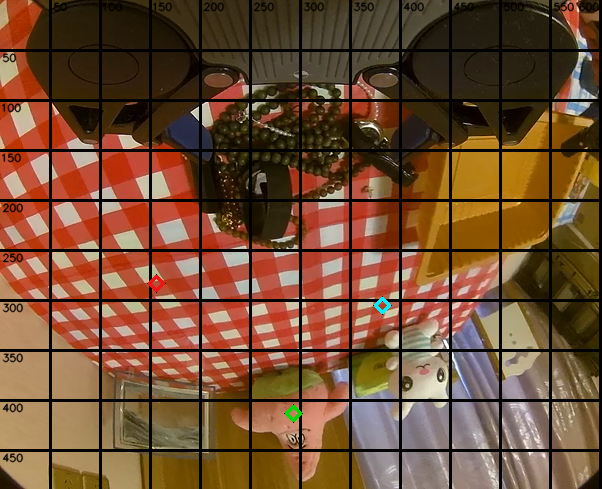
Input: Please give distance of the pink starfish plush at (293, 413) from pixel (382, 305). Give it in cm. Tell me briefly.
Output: The real-world distance between the pink starfish plush at (293, 413) and pixel (382, 305) is approximately 25.8 cm.
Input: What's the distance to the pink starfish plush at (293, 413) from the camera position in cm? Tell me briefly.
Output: The distance from the camera to the pink starfish plush at (293, 413) is 43.6 cm.
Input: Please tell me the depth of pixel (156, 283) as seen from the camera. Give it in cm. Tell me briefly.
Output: Seen from the camera, pixel (156, 283) lies at a depth of 30.4 cm.
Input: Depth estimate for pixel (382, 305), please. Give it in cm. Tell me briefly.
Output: Measured from the camera, pixel (382, 305) is 44.5 cm away.
